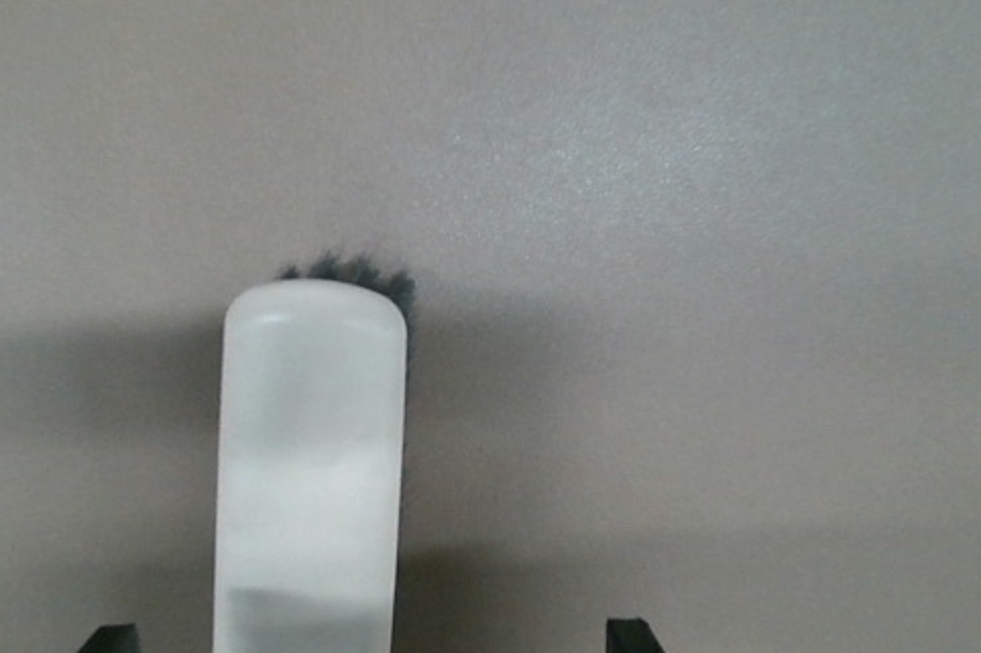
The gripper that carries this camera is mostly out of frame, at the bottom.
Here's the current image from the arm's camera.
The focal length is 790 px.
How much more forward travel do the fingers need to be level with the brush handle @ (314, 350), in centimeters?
about 0.6 centimeters
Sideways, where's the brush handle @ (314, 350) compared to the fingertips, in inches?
left: 0.5 inches
